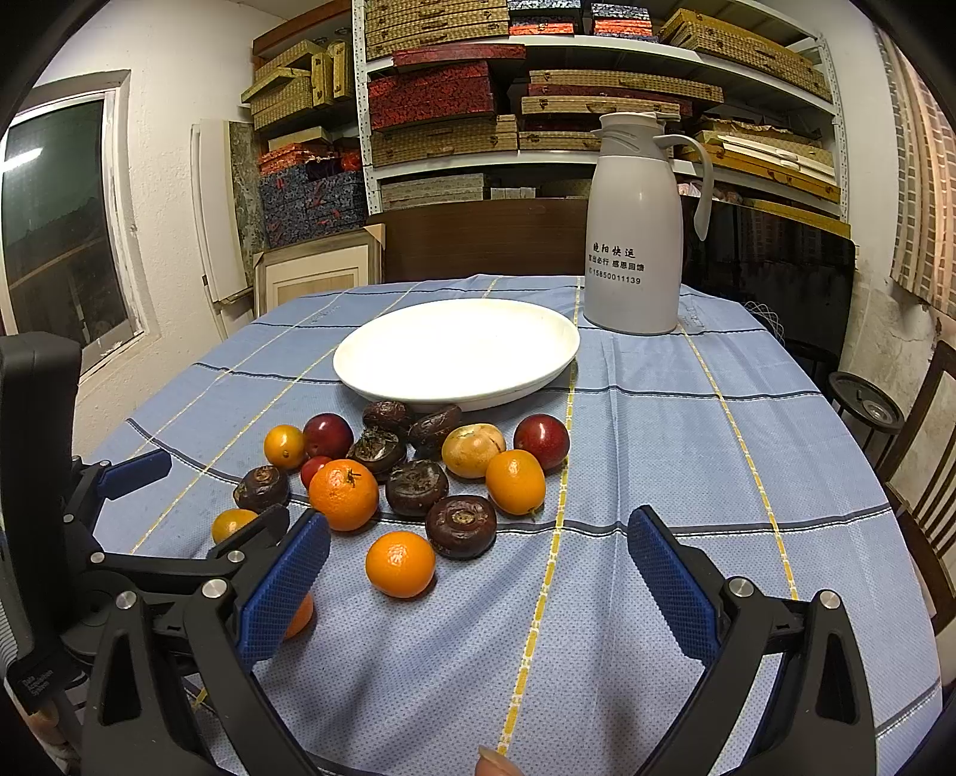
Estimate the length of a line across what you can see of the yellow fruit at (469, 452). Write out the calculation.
Actual span ≈ 4.0 cm
Endpoints: (453, 472), (491, 425)
Apparent span = √((491 - 453)² + (472 - 425)²) = 60 px
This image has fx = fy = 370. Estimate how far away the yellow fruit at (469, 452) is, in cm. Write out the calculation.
Depth = focal length · actual span / apparent span = 370 · 4.0 / 60 = 24.7 cm
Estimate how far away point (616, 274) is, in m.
0.417
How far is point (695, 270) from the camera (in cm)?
102.0
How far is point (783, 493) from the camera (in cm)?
19.6
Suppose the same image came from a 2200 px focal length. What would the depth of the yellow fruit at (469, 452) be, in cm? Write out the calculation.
Depth = focal length · actual span / apparent span = 2200 · 4.0 / 60 = 146.7 cm
